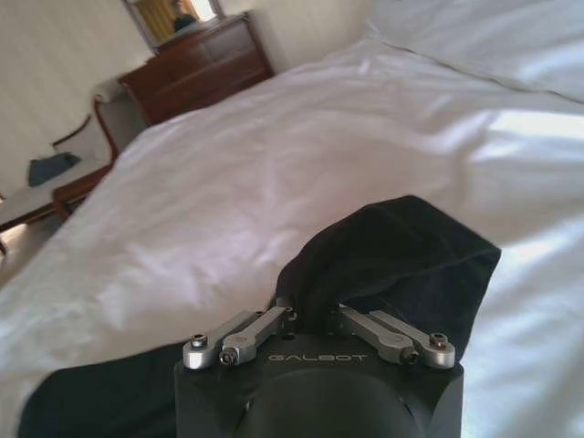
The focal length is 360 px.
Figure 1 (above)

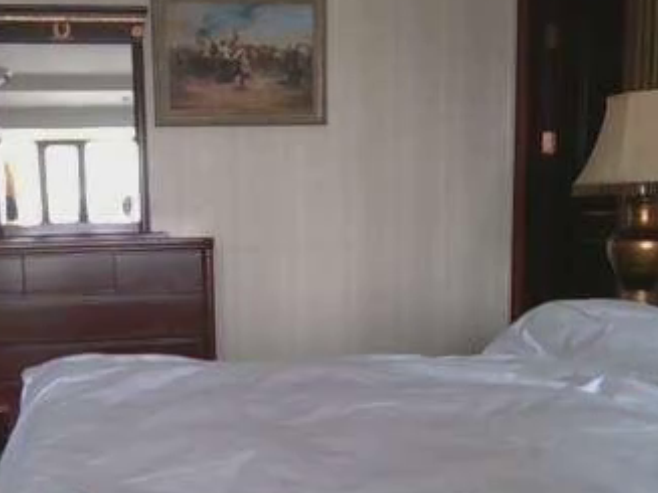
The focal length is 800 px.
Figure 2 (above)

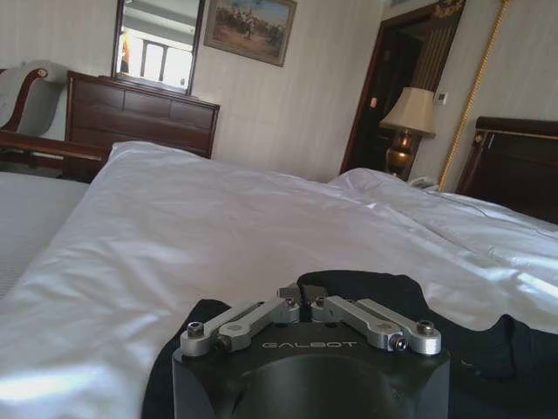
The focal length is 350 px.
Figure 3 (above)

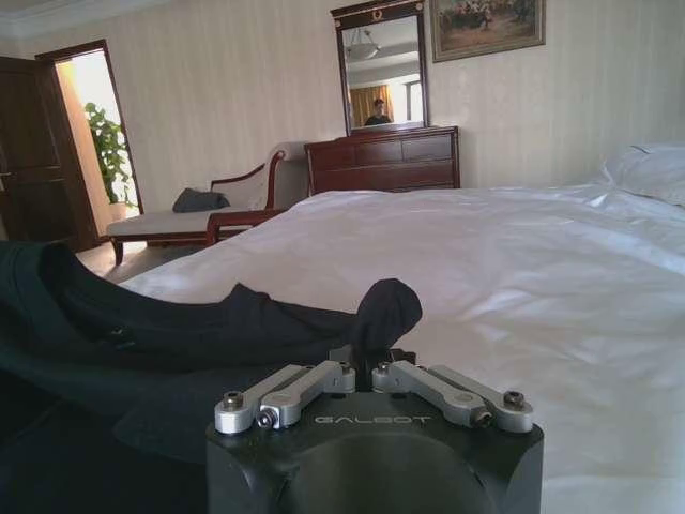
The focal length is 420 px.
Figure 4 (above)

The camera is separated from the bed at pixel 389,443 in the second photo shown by 3.5 ft.
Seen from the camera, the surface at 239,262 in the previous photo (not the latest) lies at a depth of 1.9 ft.
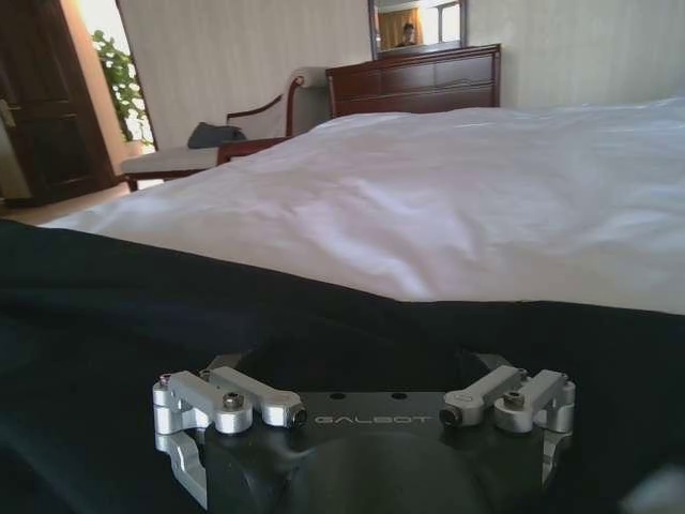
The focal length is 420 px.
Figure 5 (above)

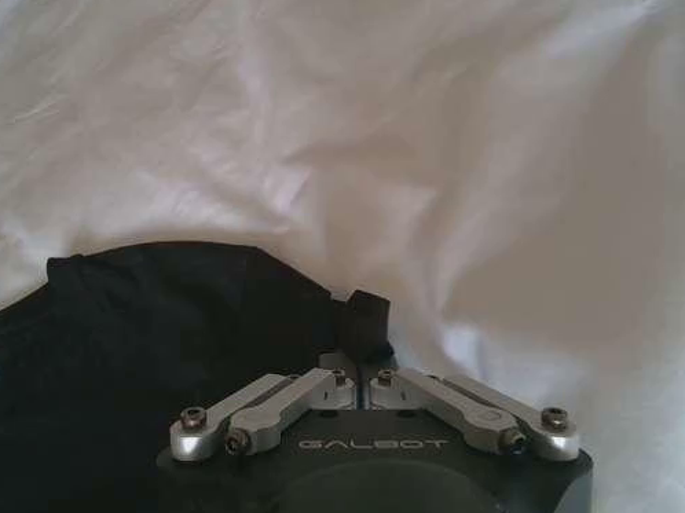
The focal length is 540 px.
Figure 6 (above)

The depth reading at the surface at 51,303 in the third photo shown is 1.2 ft.
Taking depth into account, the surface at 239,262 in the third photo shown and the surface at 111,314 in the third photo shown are 0.8 ft apart.
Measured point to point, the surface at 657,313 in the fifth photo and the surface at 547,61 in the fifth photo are 10.7 ft apart.
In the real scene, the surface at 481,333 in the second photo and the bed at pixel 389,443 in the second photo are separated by 10.2 ft, point to point.
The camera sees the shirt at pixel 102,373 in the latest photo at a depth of 1.1 ft.
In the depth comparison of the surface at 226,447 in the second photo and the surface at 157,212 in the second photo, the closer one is the surface at 226,447 in the second photo.
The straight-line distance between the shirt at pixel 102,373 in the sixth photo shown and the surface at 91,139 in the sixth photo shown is 0.9 ft.
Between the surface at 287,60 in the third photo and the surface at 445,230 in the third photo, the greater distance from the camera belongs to the surface at 287,60 in the third photo.
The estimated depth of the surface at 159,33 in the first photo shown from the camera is 9.9 ft.
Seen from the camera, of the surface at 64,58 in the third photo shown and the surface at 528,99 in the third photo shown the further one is the surface at 64,58 in the third photo shown.
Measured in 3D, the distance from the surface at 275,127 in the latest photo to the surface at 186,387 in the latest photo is 0.6 ft.
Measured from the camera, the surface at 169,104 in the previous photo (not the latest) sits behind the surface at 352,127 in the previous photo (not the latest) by 9.1 ft.
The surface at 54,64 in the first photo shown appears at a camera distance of 10.4 ft.
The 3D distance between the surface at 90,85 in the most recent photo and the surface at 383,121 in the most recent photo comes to 1.3 ft.
